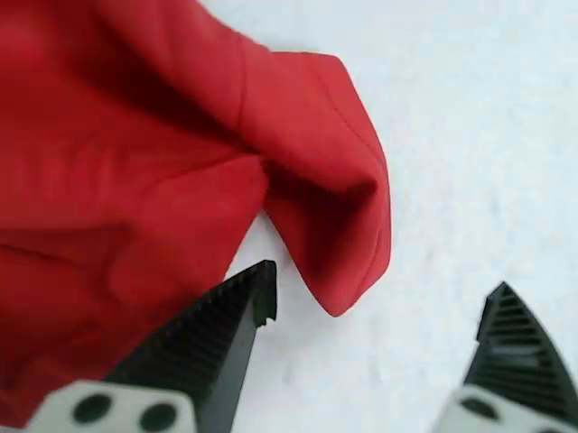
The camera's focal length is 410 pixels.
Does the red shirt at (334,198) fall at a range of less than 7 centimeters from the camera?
no
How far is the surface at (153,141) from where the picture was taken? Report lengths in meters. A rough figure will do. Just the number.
0.17
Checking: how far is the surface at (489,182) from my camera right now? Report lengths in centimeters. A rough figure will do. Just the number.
17
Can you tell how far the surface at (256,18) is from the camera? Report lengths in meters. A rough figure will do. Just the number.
0.18
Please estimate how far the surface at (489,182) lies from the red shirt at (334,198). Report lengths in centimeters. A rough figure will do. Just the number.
7
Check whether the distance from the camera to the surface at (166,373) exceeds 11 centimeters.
no
